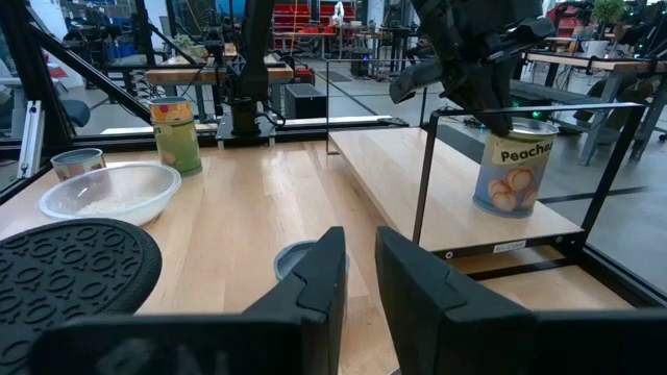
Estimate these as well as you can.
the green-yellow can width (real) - 6.2 centimeters
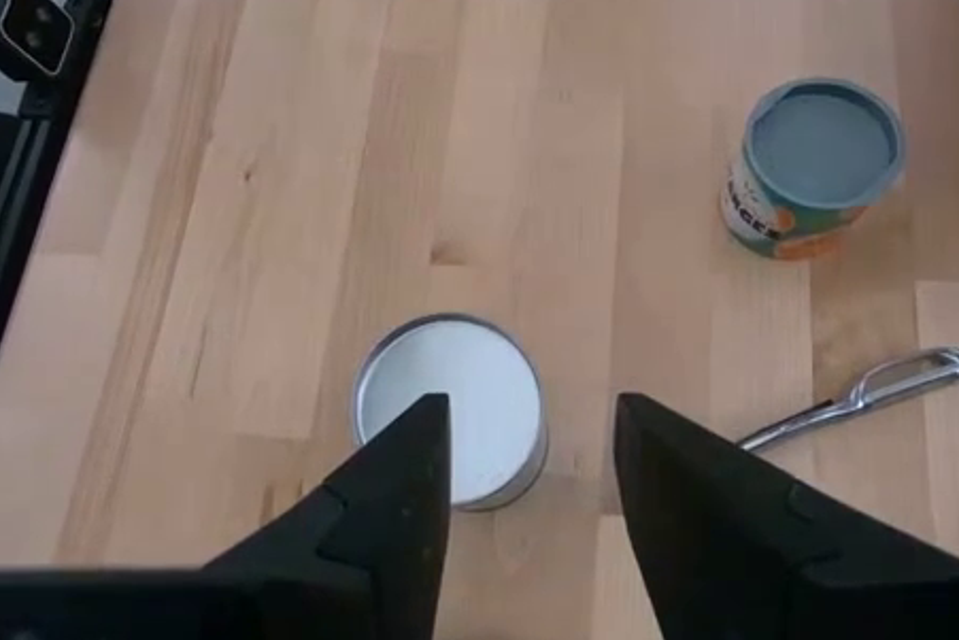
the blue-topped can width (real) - 5.9 centimeters
